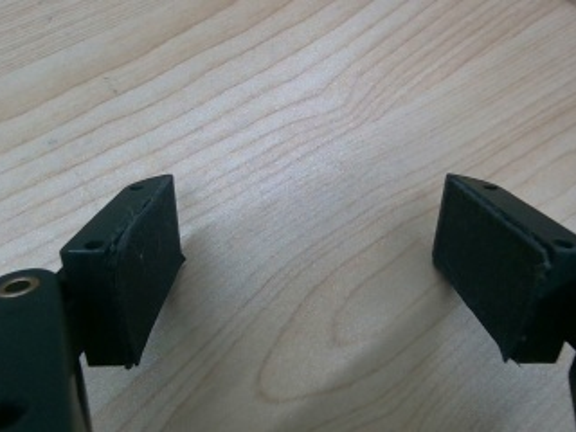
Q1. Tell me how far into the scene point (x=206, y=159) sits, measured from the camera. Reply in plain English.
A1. The depth is 11.6 cm.

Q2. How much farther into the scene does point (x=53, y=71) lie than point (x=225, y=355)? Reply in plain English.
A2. Roughly 3.6 cm.

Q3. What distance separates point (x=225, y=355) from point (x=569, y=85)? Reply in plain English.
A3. I'd say 14.1 cm.

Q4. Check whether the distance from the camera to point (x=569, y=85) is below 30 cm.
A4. Yes.

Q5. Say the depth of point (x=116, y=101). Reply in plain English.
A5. The depth is 12.4 cm.

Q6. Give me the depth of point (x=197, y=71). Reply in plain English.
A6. That's 13.1 cm.

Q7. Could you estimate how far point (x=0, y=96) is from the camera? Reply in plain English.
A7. Maybe 12.4 cm.

